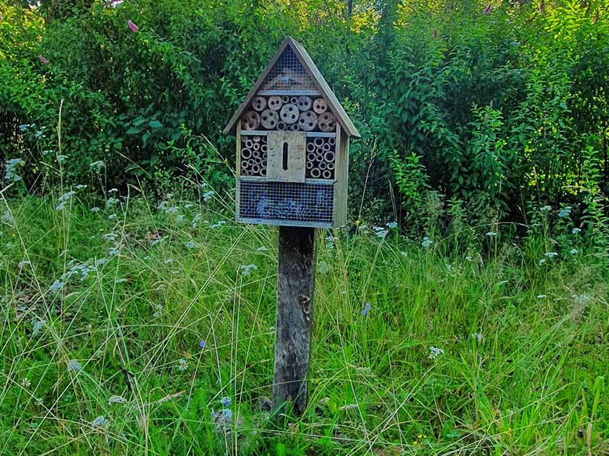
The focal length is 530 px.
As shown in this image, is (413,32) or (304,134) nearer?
(304,134)

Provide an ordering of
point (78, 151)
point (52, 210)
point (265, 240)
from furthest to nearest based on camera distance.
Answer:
point (78, 151) > point (52, 210) > point (265, 240)

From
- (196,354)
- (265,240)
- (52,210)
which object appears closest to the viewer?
(196,354)

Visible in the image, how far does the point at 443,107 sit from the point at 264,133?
268 cm

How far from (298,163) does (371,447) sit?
1.07 meters

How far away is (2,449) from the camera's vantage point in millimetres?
1858

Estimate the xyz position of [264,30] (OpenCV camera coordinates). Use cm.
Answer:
(-35, -172, 465)

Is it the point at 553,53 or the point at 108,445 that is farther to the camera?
the point at 553,53

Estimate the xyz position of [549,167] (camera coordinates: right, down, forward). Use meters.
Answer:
(1.86, -0.46, 4.14)

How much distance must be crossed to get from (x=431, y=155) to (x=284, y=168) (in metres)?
2.59

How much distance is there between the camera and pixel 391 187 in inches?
165

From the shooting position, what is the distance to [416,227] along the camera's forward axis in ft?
13.8

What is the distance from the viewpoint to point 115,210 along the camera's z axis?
4151mm

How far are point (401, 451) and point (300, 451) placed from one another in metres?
0.37

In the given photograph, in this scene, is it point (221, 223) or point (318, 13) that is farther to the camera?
point (318, 13)

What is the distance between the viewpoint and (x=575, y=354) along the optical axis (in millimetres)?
2708

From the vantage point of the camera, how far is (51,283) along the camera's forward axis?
3268mm

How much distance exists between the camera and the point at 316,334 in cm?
276

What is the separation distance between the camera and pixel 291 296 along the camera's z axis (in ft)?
7.07

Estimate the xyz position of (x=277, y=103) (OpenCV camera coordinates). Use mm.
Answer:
(-104, -476, 2037)

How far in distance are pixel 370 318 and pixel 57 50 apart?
416cm

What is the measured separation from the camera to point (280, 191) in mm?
2049

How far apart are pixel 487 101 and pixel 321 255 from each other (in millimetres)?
2073
